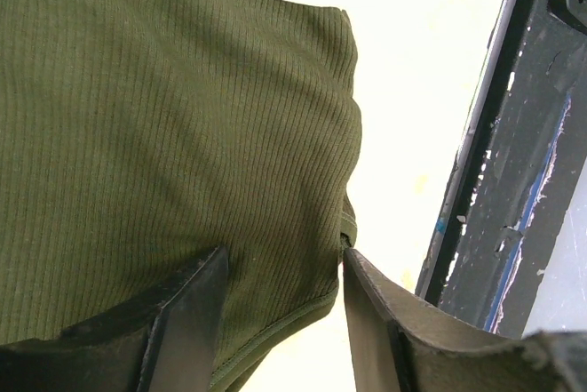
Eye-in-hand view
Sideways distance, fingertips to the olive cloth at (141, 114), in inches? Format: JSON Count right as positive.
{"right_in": -1.6}
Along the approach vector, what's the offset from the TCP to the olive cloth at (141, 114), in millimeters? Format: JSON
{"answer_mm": 14}
